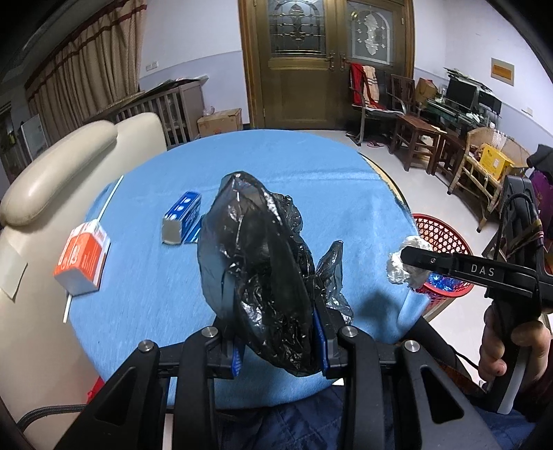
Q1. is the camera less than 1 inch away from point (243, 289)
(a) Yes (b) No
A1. b

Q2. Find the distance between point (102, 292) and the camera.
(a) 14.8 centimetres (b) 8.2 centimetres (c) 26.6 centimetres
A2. c

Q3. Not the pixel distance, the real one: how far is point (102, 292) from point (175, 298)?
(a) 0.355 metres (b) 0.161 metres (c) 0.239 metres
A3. b

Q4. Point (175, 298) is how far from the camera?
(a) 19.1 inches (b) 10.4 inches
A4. b

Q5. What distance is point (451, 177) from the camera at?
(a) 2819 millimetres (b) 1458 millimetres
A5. b

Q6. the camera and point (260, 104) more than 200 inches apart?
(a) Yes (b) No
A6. b

